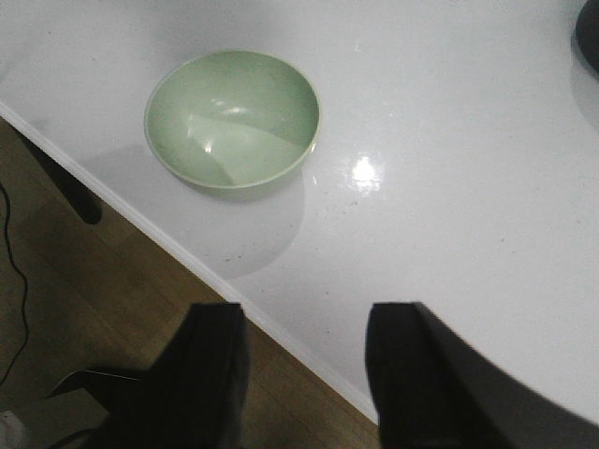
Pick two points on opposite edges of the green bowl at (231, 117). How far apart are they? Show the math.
Real size ≈ 12.9 cm
Edge pixels: (145, 119), (318, 119)
Size in pixels = 318 - 145 = 173 px
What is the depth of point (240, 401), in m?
0.10
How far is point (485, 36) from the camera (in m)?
0.48
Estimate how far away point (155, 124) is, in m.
0.35
